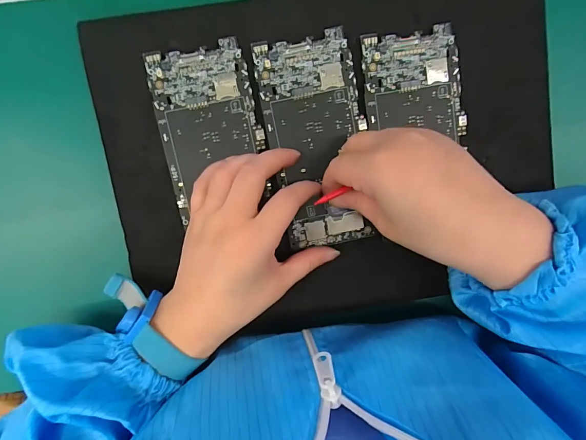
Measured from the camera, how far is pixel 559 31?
0.378 m

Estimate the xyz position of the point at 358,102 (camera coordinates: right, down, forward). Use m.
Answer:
(0.050, -0.089, 0.259)

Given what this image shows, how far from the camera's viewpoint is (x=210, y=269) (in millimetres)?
223

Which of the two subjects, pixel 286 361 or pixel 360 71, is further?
pixel 360 71

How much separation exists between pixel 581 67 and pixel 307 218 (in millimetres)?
351

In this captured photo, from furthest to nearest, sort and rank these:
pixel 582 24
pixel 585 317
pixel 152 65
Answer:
pixel 582 24 → pixel 152 65 → pixel 585 317

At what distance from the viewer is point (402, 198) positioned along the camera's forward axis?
0.625ft

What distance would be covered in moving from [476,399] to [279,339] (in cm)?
12.0

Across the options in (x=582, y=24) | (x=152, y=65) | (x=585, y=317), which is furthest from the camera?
(x=582, y=24)

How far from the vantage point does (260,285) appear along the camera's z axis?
0.761 feet

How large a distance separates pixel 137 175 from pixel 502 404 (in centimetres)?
27.9

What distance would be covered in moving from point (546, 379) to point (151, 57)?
0.342m

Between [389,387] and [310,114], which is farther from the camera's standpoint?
[310,114]

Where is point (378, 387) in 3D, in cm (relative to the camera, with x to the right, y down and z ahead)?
(4.8, 9.3, 19.1)

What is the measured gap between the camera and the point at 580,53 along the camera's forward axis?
366 millimetres

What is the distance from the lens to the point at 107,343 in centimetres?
23.4

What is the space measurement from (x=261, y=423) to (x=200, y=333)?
0.071 metres

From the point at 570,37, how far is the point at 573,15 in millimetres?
21

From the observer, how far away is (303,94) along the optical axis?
0.838 feet

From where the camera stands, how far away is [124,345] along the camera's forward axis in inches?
9.11

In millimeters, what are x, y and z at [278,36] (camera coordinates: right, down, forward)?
(-11, -133, 249)

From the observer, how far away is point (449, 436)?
17.1 cm

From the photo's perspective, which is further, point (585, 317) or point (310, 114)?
point (310, 114)
